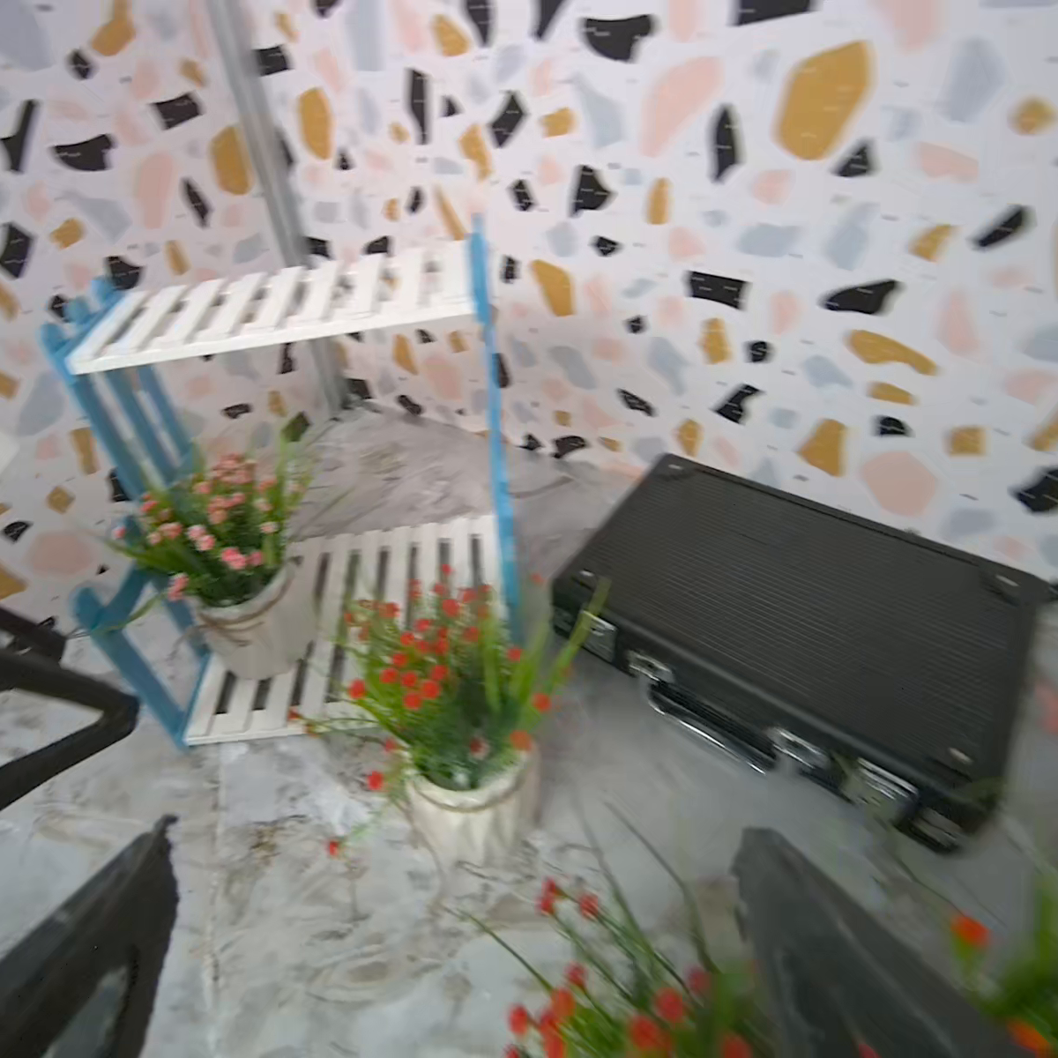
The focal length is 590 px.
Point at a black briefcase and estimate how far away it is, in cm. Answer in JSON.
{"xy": [820, 637], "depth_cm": 41.6}
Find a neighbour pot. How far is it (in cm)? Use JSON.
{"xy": [256, 633], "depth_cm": 48.0}
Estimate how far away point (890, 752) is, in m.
0.35
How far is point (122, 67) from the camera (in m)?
0.57
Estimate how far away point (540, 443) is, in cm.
73.8
